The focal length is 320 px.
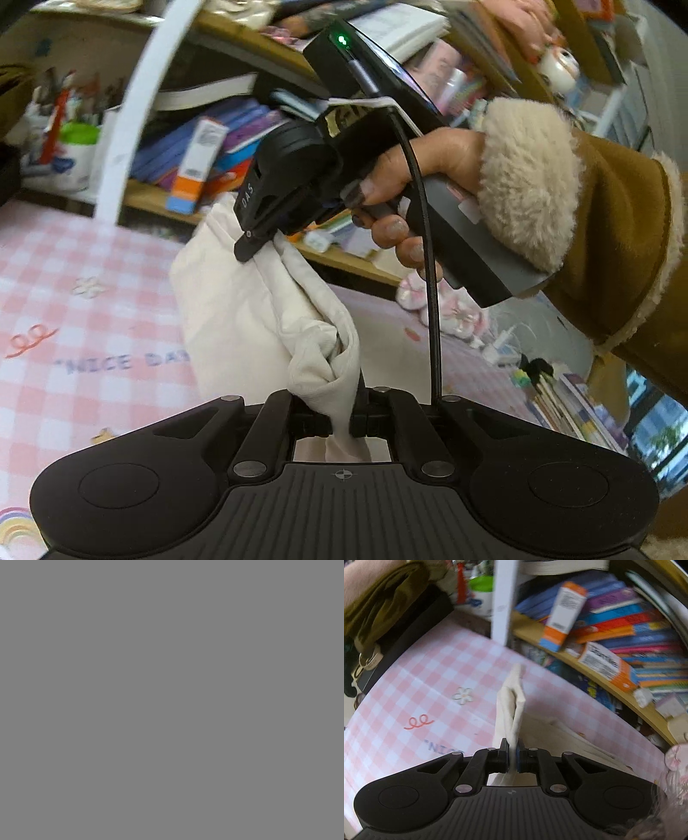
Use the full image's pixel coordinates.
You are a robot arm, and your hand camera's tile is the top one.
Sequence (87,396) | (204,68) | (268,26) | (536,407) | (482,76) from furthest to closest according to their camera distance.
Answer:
(536,407)
(482,76)
(204,68)
(268,26)
(87,396)

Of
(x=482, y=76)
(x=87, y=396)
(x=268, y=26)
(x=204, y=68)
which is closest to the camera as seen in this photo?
(x=87, y=396)

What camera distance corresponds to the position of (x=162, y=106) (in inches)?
13.49

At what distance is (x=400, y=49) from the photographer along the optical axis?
0.364 meters

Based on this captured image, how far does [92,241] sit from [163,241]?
0.368ft

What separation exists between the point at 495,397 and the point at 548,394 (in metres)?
0.154

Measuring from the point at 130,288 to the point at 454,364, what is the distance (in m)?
0.556

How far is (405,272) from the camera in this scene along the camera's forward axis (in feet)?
2.271

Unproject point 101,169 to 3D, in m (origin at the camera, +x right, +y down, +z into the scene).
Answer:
(-0.390, -0.205, 0.374)

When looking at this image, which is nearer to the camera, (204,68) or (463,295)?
(204,68)

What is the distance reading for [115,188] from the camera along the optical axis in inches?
13.80

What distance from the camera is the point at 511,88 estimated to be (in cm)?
50.8

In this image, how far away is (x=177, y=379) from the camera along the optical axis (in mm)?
255

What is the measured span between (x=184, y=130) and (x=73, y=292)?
31.0cm

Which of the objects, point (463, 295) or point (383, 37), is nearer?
point (383, 37)

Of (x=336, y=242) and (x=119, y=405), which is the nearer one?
(x=119, y=405)

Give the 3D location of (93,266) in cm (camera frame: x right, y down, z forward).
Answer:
(-29.4, -3.5, 29.2)

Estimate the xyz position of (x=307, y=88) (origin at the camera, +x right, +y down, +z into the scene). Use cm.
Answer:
(-6.6, -36.8, 48.3)

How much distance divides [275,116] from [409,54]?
0.240 meters

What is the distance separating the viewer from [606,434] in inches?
18.24

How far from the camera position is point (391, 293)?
719 mm

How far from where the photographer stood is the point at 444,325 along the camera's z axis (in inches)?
25.75

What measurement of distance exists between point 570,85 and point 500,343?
0.651 meters
